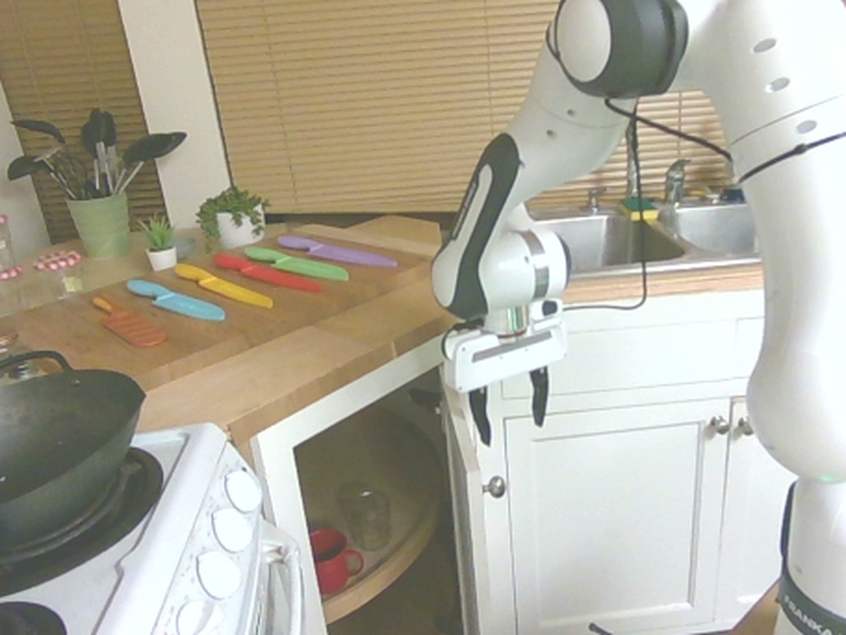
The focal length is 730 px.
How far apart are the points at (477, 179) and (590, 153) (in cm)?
13.1
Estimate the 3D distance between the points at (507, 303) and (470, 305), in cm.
5.4
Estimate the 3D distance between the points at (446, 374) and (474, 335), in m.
0.068
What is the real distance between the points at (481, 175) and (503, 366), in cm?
33.6
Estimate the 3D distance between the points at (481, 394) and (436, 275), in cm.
22.7
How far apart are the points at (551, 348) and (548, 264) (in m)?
0.212
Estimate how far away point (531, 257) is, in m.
0.908
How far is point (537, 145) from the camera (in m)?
0.755
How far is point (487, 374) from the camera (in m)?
1.040
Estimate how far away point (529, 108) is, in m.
0.759
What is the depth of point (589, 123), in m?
0.731
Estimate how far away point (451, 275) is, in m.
0.880
